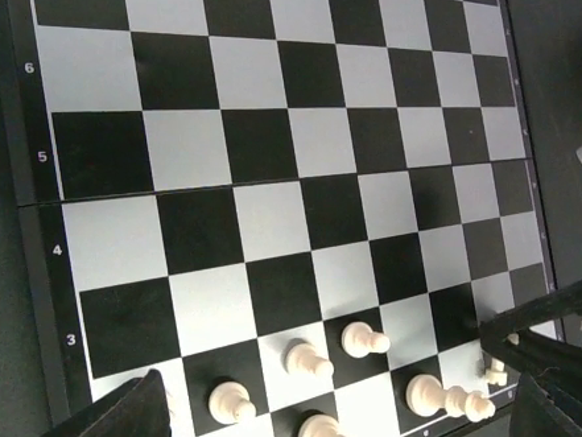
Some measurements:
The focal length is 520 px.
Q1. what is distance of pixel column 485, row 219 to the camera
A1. Maybe 28.3 centimeters.

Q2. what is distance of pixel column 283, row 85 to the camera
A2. Maybe 23.5 centimeters.

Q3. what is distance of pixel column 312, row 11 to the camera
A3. Maybe 24.6 centimeters.

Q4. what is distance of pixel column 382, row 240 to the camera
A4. Maybe 24.9 centimeters.

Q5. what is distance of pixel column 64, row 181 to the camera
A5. Maybe 19.1 centimeters.

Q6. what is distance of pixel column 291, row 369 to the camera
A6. Maybe 21.7 centimeters.

